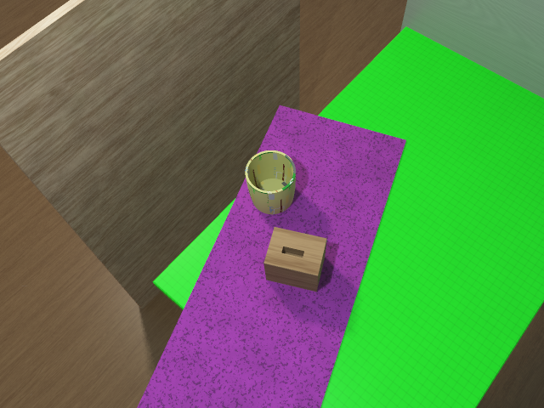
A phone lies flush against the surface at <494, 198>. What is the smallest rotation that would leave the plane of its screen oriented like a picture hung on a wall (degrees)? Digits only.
90

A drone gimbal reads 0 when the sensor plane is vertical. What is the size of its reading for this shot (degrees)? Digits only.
61

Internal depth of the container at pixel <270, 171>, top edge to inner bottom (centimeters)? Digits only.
8.5

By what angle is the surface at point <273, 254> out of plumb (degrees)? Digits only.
90

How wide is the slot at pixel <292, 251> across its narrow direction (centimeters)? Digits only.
1.2

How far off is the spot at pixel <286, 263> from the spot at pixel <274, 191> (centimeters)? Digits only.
13.0

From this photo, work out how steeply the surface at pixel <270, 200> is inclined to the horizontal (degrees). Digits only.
89

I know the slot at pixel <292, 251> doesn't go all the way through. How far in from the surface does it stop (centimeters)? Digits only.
2.2

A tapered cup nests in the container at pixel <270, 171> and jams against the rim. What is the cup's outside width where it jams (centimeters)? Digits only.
8.2

